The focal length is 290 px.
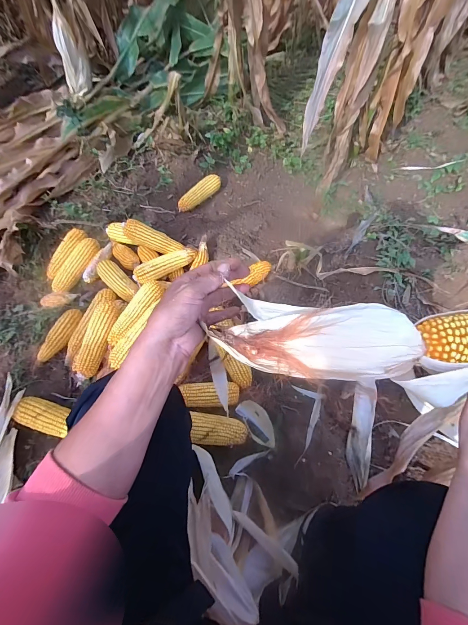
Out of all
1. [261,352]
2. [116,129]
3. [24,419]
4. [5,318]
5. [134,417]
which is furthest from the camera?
[116,129]

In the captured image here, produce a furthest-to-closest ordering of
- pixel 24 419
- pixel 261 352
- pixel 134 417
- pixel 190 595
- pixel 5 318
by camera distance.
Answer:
1. pixel 5 318
2. pixel 24 419
3. pixel 190 595
4. pixel 261 352
5. pixel 134 417

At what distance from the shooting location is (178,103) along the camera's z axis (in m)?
1.11

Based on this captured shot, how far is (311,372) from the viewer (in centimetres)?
30.6

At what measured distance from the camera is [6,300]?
0.89 metres

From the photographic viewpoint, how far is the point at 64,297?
0.86m

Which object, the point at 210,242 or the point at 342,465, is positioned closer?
the point at 342,465

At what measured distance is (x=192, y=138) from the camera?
1220 mm

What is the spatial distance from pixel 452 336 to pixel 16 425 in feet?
2.73

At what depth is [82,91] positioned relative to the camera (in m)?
1.20

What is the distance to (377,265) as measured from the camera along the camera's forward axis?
943 mm

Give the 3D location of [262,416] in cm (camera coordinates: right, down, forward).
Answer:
(6.6, 24.5, 67.8)

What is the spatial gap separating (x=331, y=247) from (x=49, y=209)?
1013mm

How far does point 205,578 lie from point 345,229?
1.05m

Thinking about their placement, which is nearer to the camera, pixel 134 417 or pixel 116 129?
pixel 134 417

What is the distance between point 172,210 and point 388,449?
3.315 ft

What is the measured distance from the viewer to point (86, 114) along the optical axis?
3.780ft

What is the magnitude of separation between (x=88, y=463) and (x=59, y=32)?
58.87 inches

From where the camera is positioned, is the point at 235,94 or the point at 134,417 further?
the point at 235,94

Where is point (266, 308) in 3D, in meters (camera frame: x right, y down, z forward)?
(0.039, -0.005, 0.342)

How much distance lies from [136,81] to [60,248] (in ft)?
3.13

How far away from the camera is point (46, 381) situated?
0.74 metres

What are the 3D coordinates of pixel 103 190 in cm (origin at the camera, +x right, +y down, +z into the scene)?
(-49.4, -46.2, 109.1)
